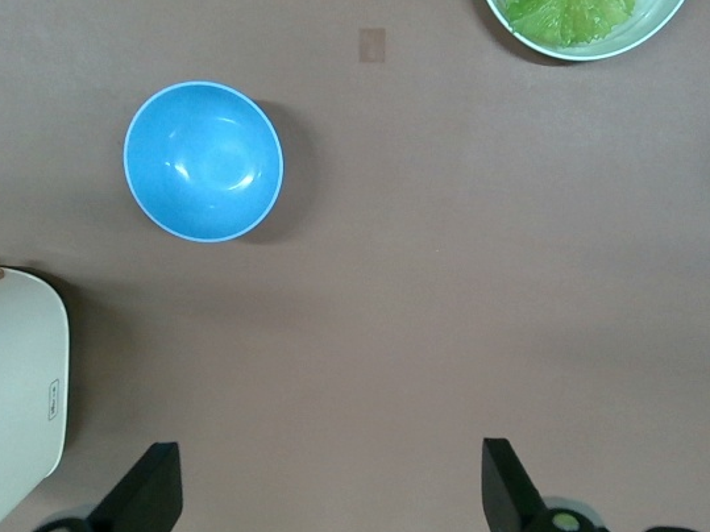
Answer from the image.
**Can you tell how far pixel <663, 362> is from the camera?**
roughly 52.6 centimetres

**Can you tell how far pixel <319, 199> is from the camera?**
roughly 49.3 centimetres

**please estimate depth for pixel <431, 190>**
roughly 48.8 centimetres

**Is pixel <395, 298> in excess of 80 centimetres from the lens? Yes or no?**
no

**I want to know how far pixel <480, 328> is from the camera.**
roughly 52.0 centimetres

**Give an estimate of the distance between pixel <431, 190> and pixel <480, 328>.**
roughly 15.1 centimetres

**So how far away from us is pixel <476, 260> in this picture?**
roughly 50.3 centimetres

